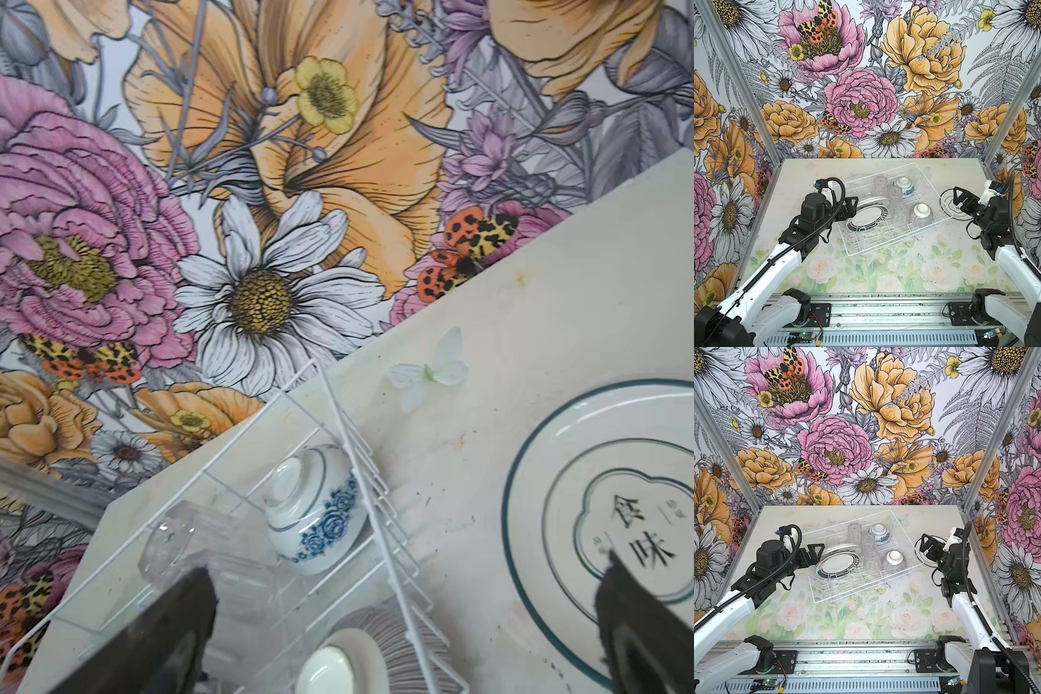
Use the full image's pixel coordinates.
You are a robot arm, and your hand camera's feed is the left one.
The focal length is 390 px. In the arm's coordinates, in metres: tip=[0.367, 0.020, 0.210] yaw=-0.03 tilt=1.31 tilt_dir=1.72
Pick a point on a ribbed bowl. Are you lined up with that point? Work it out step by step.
Ribbed bowl: pixel (370, 655)
Spot straight below the gripper: (605, 693)
Error right in the image ~ -0.109 m
Error up in the image ~ 0.018 m
Image right, in the arm's axes = (cos(yaw), sin(yaw)) = (cos(-0.03), sin(-0.03)) = (1.000, -0.030)
Image up, in the arm's axes = (-sin(yaw), cos(yaw)) = (0.030, 1.000)
Move = error right * image right + error up * image up = -0.109 * (1.000, -0.030) + 0.018 * (0.030, 1.000) = (-0.108, 0.021) m
New position = tip + move = (0.367, 0.020) + (-0.108, 0.021) = (0.259, 0.041) m
Distance to move = sqrt((-0.108)**2 + 0.021**2) = 0.110 m
Lined up (within 0.02 m)? 0.110 >= 0.02, so no
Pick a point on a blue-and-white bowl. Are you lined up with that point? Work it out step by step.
Blue-and-white bowl: pixel (316, 516)
Spot straight below the gripper: (605, 693)
Error right in the image ~ -0.179 m
Error up in the image ~ 0.120 m
Image right, in the arm's axes = (cos(yaw), sin(yaw)) = (cos(-0.03), sin(-0.03)) = (1.000, -0.030)
Image up, in the arm's axes = (-sin(yaw), cos(yaw)) = (0.030, 1.000)
Move = error right * image right + error up * image up = -0.179 * (1.000, -0.030) + 0.120 * (0.030, 1.000) = (-0.175, 0.125) m
New position = tip + move = (0.367, 0.020) + (-0.175, 0.125) = (0.192, 0.145) m
Distance to move = sqrt((-0.175)**2 + 0.125**2) = 0.215 m
Lined up (within 0.02 m)? 0.215 >= 0.02, so no
